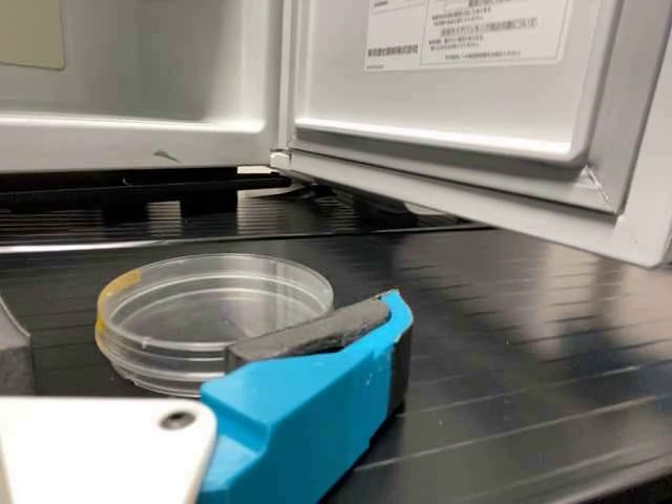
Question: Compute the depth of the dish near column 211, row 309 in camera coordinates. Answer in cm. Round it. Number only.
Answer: 22

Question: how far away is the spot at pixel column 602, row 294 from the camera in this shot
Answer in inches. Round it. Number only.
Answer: 12

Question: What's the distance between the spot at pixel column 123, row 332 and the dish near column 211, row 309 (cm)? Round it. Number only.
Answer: 5

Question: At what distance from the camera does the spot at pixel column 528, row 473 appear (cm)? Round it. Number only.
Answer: 15

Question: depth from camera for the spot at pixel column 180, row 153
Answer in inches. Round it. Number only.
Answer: 16

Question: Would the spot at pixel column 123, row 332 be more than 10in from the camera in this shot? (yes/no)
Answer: no

